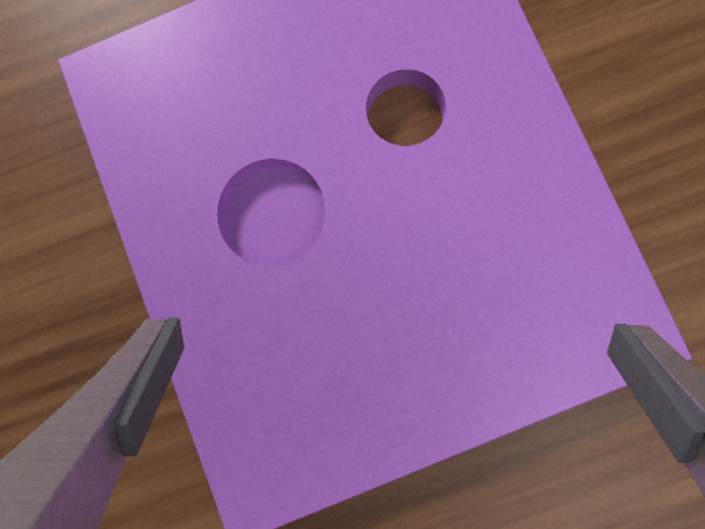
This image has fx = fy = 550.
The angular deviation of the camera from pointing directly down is 8°.
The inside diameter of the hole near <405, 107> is 28 millimeters.
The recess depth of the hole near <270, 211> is 9 millimeters.
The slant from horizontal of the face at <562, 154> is 0°.
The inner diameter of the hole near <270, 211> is 39 millimeters.
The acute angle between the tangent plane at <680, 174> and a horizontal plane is 0°.
